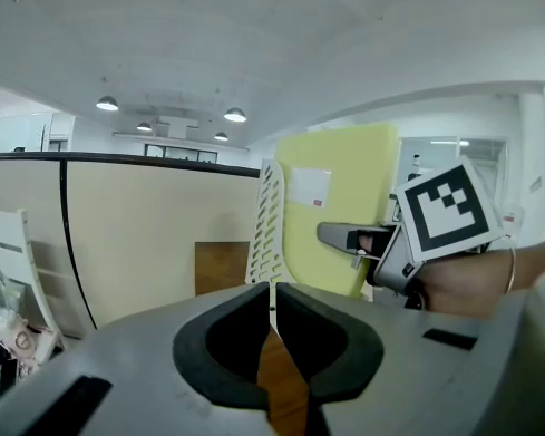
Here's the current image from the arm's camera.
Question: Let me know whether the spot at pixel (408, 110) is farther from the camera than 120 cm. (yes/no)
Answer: Yes

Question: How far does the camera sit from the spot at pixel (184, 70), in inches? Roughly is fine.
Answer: About 105 in

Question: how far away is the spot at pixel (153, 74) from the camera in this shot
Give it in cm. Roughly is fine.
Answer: About 254 cm

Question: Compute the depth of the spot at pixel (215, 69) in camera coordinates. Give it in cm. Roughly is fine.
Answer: About 275 cm

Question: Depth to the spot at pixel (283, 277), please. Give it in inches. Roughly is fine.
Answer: About 11 in

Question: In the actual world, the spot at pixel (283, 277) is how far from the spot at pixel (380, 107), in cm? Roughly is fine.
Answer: About 275 cm

